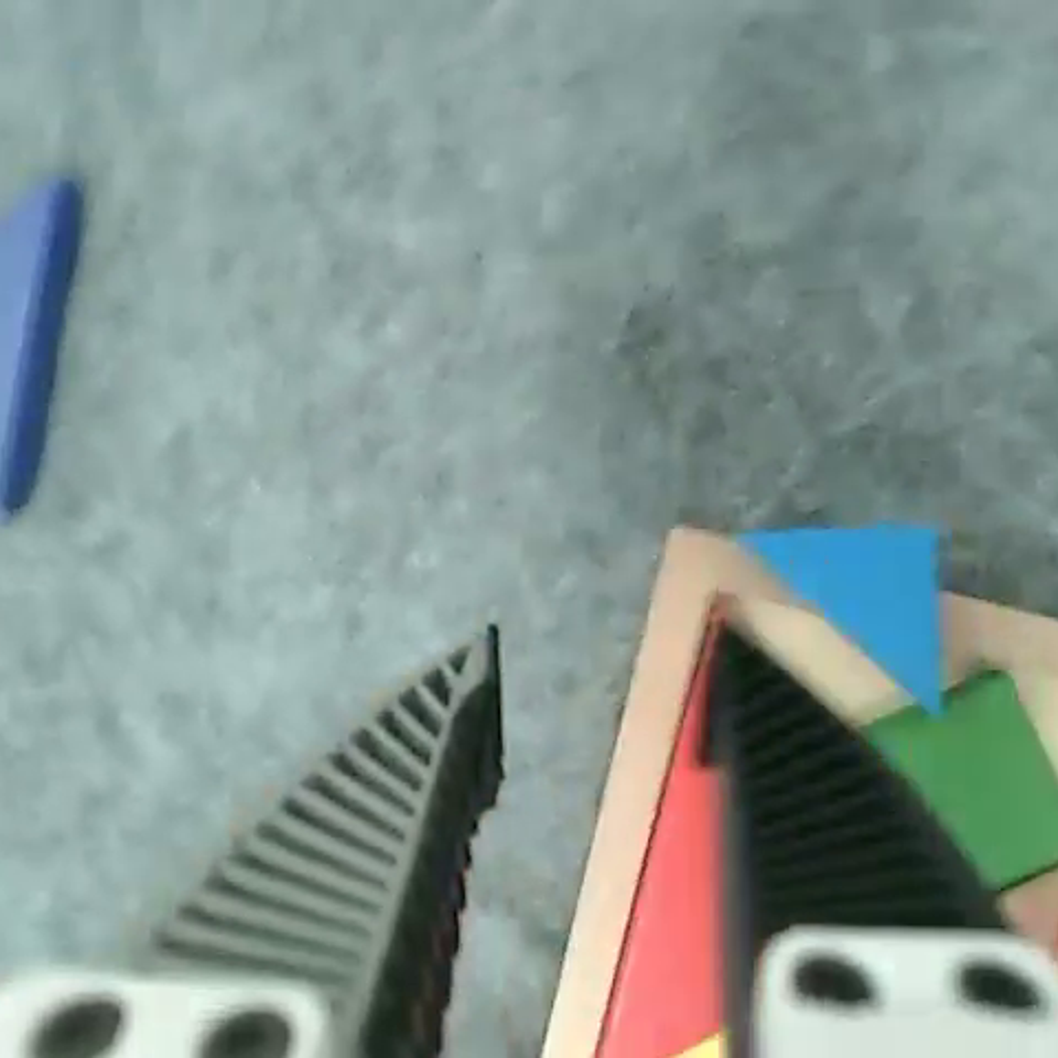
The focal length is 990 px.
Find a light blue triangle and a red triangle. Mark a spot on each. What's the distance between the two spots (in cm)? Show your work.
Light blue triangle: at (867, 589), depth ≈ 17.7 cm
Red triangle: at (668, 884), depth ≈ 19.0 cm
Difference across the image ≈ 6.7 cm
Depth difference = 19.0 - 17.7 = 1.3 cm
Total distance = sqrt(difference across the image^2 + depth difference^2) = sqrt(6.7^2 + 1.3^2) = 6.8 cm
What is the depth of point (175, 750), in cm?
20.3
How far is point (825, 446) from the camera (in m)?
0.193
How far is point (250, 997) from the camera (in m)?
0.071
